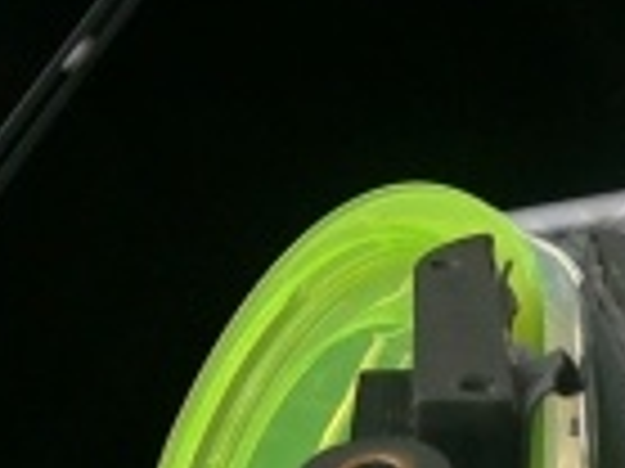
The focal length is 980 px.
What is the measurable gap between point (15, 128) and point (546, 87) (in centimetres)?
71.7

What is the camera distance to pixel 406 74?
1.317 meters

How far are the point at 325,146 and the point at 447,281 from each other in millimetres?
1173

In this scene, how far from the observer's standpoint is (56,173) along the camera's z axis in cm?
113.5

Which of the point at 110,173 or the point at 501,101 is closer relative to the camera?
the point at 110,173

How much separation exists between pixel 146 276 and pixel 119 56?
25.4 centimetres

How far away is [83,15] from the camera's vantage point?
117.6 centimetres

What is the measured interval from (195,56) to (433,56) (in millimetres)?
331

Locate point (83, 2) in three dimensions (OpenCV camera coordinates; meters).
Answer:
(-0.257, -0.266, 1.181)

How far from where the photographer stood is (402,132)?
1.309 metres

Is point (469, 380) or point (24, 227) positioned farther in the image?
point (24, 227)

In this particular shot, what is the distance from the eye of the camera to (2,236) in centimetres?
110.8

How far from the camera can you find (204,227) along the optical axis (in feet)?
3.934

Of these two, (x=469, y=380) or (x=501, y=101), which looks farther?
(x=501, y=101)

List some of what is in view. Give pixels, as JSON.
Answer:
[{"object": "lid", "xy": [258, 398]}]

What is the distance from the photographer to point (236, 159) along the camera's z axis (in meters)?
1.220

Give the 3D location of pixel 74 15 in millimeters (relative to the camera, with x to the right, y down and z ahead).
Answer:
(-266, -249, 1176)

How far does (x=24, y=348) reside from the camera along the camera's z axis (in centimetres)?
110.8
